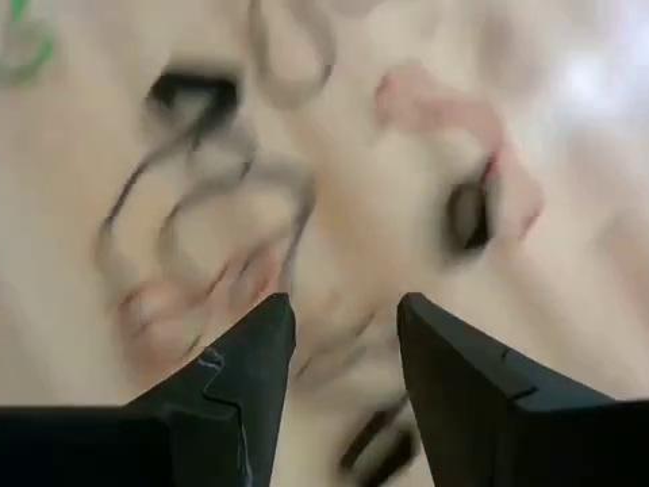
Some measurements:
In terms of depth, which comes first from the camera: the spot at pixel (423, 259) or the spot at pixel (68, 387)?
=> the spot at pixel (68, 387)
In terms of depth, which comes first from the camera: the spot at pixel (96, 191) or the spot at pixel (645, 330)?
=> the spot at pixel (96, 191)
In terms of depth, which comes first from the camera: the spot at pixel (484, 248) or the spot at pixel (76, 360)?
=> the spot at pixel (76, 360)
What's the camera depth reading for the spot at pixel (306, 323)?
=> 9.9 inches
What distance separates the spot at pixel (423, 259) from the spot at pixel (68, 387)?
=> 8.3 inches
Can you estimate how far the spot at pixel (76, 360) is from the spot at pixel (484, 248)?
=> 9.7 inches
